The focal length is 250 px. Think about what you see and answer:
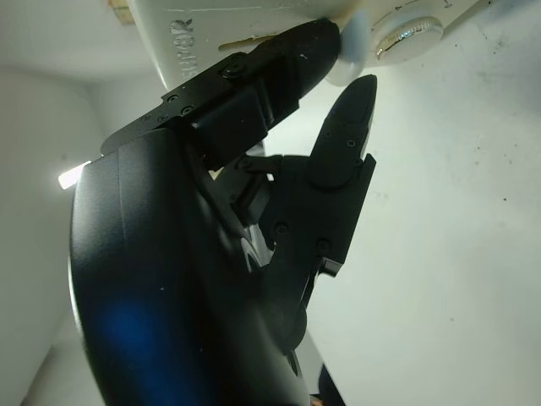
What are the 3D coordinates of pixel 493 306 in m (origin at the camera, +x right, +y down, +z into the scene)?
(0.162, 0.077, 0.173)

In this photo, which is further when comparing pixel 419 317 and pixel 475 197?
pixel 419 317

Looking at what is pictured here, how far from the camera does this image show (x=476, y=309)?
0.186 metres

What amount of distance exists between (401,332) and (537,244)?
179mm

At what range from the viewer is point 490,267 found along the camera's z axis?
0.555 feet

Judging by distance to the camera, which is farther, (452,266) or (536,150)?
(452,266)

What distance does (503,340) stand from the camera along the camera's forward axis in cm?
17.1

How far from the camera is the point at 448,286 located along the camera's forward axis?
0.204 metres

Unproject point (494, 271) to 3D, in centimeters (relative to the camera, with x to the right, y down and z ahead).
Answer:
(15.6, 5.1, 16.7)

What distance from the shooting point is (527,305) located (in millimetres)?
152

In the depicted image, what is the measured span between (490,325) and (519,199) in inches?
3.85

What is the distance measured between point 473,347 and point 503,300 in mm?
57

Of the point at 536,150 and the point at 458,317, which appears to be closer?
the point at 536,150

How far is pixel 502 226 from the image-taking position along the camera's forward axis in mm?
157

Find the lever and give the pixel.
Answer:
(352, 41)

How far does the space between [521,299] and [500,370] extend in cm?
6.9

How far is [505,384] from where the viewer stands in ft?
0.577

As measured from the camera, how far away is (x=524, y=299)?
0.502ft
